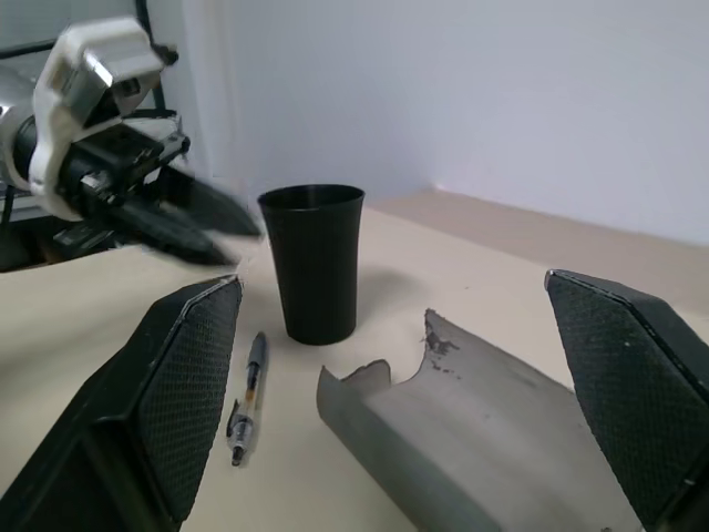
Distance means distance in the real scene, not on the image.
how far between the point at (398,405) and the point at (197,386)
219mm
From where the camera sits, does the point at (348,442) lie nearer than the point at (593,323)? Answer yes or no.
No
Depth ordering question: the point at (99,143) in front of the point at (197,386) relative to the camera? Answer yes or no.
No
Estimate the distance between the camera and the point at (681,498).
61mm
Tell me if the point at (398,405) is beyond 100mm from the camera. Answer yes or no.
Yes
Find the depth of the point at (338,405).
243mm
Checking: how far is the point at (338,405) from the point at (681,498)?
194mm
